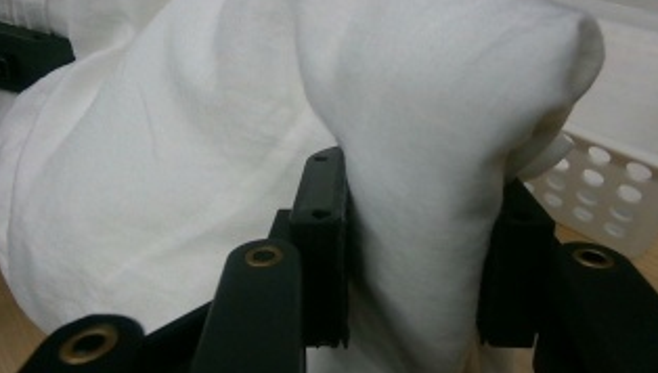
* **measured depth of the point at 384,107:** 3.1 inches.
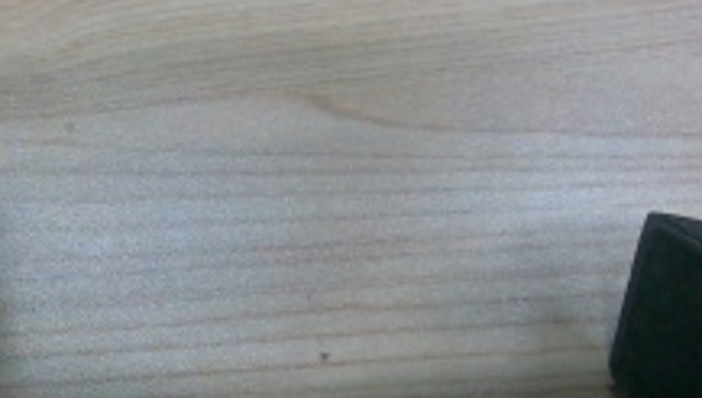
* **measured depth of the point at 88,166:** 4.0 inches.
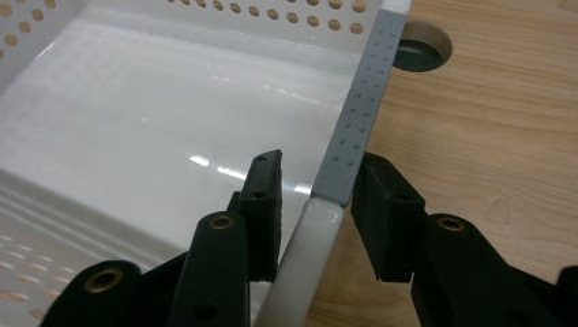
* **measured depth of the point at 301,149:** 7.2 inches.
